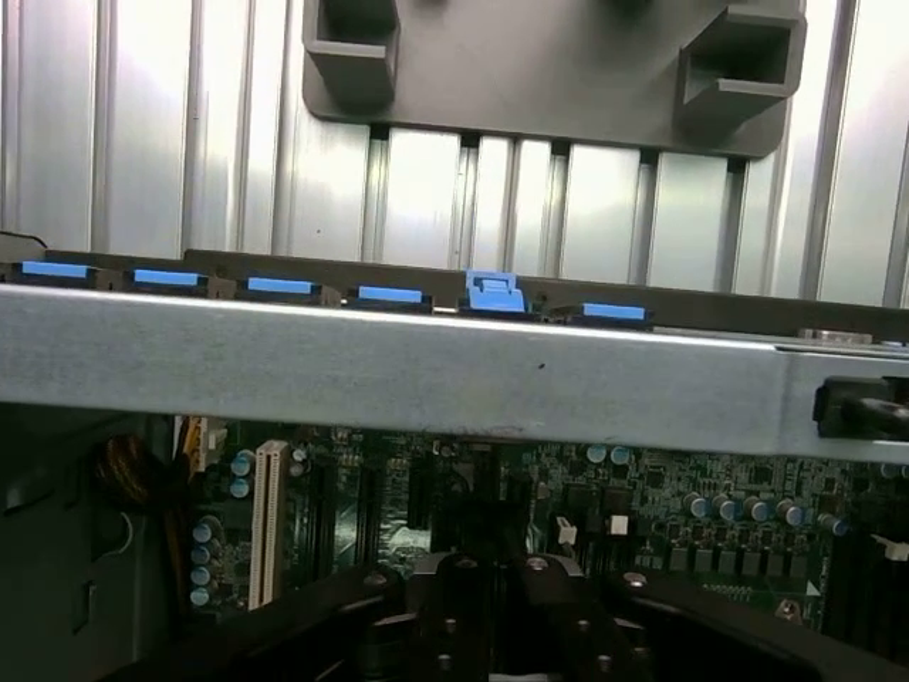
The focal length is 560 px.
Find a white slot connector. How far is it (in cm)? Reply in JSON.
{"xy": [266, 519], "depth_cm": 22.6}
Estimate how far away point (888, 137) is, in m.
0.25
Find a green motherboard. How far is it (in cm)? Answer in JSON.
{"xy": [639, 498], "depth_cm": 23.8}
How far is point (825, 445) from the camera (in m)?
0.08
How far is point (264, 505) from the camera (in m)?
0.22
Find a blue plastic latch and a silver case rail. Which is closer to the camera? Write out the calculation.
Blue plastic latch: at (493, 293), depth: about 11.4 cm
Silver case rail: at (426, 370), depth: about 8.0 cm
Depths: 8.0 < 11.4
Answer: silver case rail
